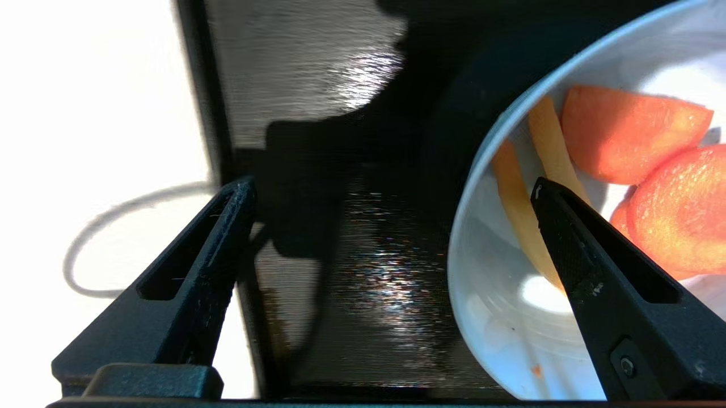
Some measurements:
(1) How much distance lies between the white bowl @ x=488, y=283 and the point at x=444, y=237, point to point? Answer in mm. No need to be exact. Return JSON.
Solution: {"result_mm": 28}
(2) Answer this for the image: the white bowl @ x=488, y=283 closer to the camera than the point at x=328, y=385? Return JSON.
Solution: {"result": true}
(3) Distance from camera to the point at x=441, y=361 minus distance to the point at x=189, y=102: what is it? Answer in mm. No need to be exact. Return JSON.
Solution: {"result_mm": 34}
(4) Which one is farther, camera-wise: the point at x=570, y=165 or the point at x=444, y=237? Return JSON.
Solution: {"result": "point at x=444, y=237"}
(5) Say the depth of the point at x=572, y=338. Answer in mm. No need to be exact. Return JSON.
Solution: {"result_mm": 133}
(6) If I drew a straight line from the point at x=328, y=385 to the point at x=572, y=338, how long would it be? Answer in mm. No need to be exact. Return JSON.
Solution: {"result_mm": 118}
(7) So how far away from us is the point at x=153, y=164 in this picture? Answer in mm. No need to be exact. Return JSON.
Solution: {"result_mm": 153}
